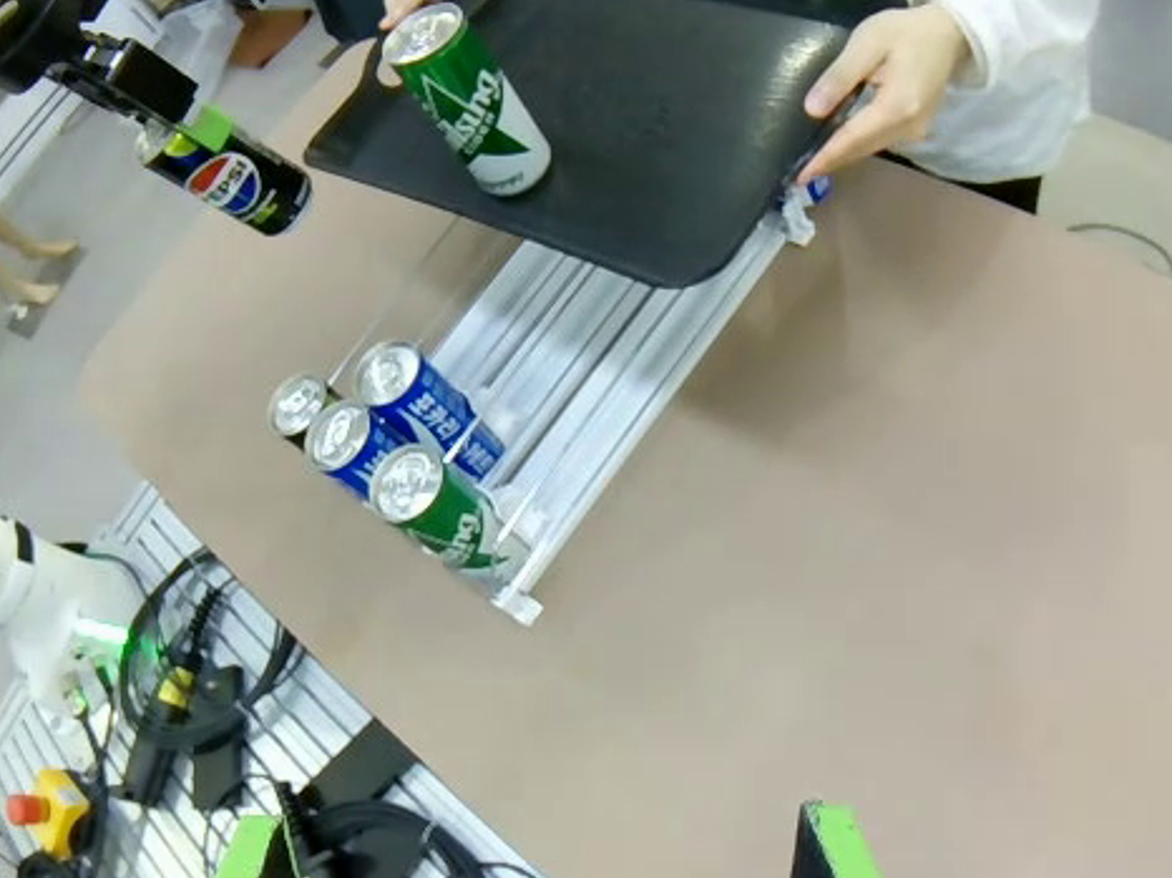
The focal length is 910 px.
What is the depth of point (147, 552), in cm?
104.8
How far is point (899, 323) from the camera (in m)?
0.622
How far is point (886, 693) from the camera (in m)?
0.538
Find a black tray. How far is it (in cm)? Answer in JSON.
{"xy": [660, 66], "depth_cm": 57.1}
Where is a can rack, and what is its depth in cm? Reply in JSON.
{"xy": [567, 353], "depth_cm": 71.6}
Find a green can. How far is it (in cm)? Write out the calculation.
Position in the image: (421, 494)
Opposite edges: (422, 543), (472, 484)
Apparent size = √((472 - 422)² + (543 - 484)²) = 77 px
True size ≈ 4.9 cm
Distance from the camera = focal length · true size / apparent size = 910 · 4.9 / 77 = 57.9 cm
